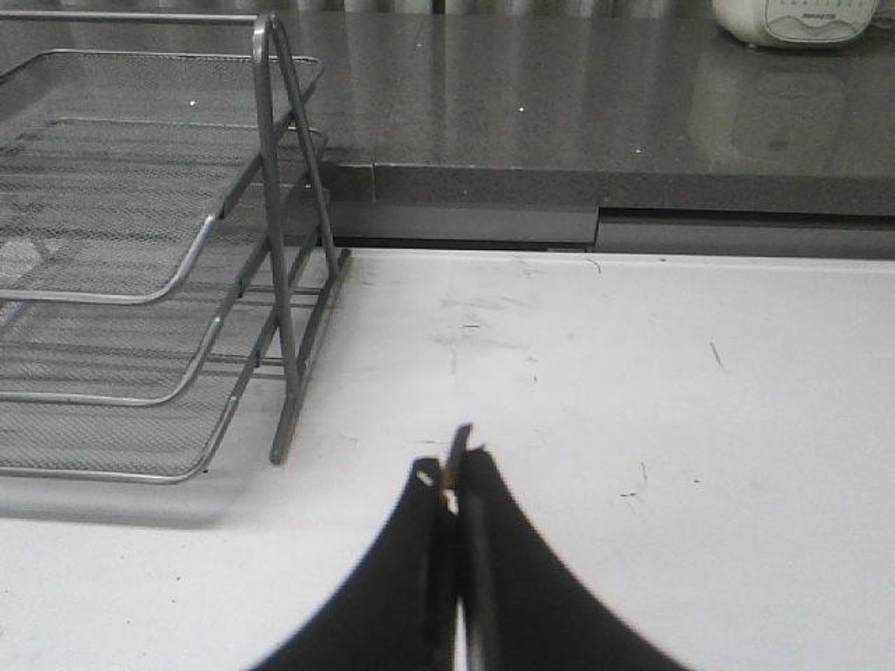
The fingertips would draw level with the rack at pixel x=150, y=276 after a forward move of 27.3 centimeters.
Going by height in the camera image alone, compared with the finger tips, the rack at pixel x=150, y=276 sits higher.
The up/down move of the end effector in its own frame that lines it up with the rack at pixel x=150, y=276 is 4.2 centimeters down.
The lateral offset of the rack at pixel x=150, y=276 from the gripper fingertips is 16.9 centimeters left.
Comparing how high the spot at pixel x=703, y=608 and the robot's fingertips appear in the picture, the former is lower.
